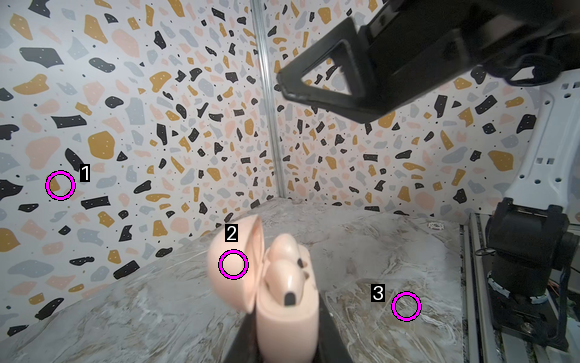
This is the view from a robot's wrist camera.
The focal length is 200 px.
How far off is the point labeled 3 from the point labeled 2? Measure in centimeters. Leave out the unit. 41.1
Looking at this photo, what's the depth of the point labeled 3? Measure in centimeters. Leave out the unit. 36.0
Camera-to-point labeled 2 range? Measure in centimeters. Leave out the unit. 6.4
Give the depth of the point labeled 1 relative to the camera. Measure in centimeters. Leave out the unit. 47.0
